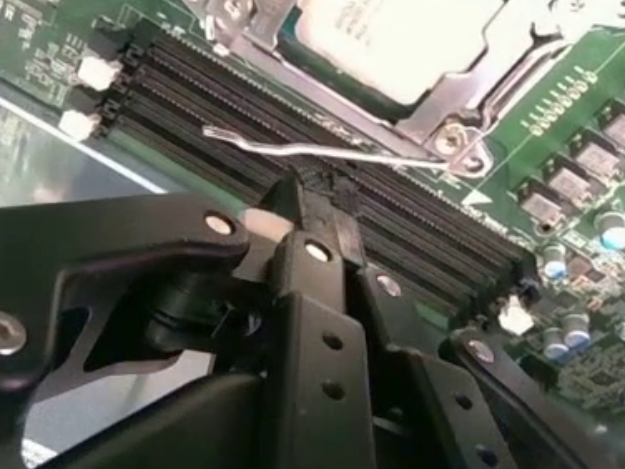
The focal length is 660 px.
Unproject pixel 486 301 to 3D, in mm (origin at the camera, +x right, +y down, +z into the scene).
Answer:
(56, 22, 217)

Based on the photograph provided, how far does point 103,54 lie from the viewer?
0.174 meters

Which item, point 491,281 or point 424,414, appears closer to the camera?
point 424,414

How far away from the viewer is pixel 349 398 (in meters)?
0.082

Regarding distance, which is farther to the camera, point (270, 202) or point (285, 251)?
point (270, 202)

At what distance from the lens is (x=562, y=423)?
0.359ft

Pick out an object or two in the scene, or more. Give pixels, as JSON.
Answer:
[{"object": "thin wire locking lever", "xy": [361, 155]}]

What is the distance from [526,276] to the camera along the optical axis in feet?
0.673

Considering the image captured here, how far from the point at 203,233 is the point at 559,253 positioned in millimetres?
139

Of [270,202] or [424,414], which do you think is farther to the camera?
[270,202]

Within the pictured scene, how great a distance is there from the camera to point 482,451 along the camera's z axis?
8.6cm

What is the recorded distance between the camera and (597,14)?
0.161 meters

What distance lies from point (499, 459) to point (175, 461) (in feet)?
0.138

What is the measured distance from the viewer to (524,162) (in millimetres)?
194

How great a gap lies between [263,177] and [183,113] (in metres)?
0.032

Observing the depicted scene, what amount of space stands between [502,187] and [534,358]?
0.254 ft

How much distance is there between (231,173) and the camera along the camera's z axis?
0.211 metres

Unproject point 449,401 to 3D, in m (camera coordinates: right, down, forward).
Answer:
(0.019, 0.023, 0.093)
